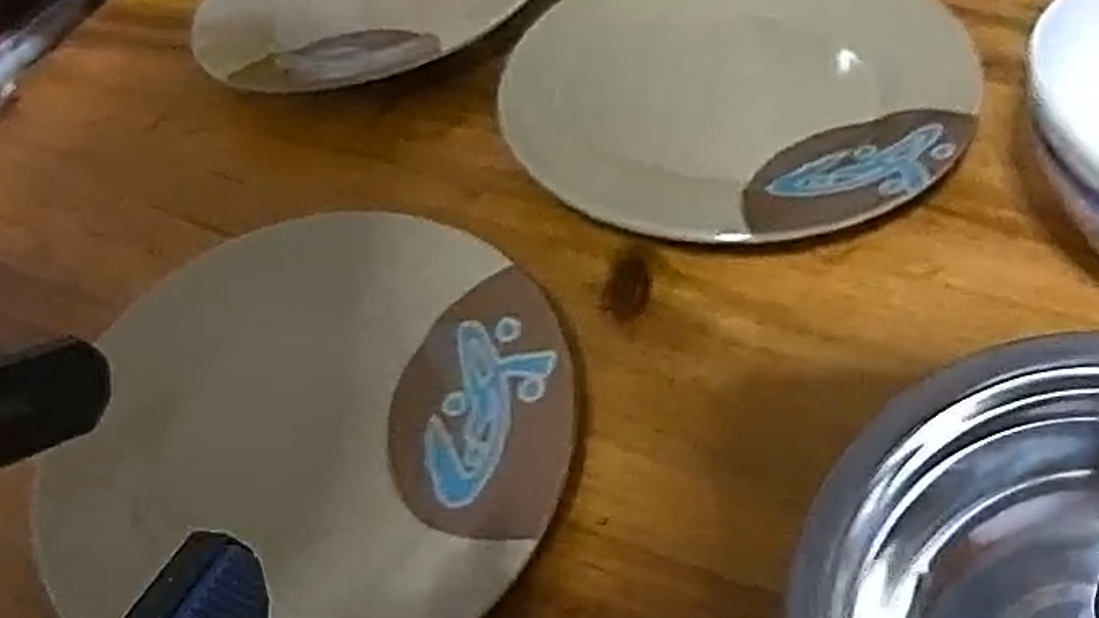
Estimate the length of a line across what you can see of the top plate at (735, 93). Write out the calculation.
Physical size ≈ 14.7 cm
Edge pixels: (503, 83), (978, 104)
Size in pixels = √((978 - 503)² + (104 - 83)²) = 475 px
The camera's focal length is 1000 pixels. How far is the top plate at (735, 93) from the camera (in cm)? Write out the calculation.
Depth = focal length × physical size / size in pixels = 1000 × 14.7 / 475 = 30.9 cm
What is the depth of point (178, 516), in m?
0.224
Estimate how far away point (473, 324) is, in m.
0.256
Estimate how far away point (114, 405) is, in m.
0.244
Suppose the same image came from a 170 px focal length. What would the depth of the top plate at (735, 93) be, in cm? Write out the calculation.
Depth = focal length × physical size / size in pixels = 170 × 14.7 / 475 = 5.3 cm
